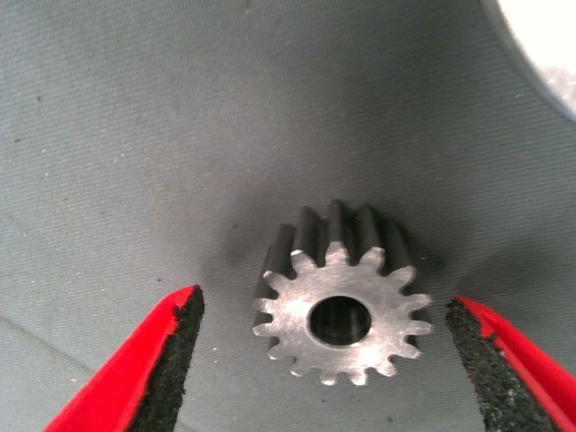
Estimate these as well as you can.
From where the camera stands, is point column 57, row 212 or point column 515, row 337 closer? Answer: point column 515, row 337
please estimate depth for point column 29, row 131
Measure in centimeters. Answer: 9.2 cm
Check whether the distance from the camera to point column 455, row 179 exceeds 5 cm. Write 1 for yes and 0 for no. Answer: 1
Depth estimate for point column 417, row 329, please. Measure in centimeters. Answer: 8.0 cm
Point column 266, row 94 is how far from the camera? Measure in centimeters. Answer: 8.3 cm
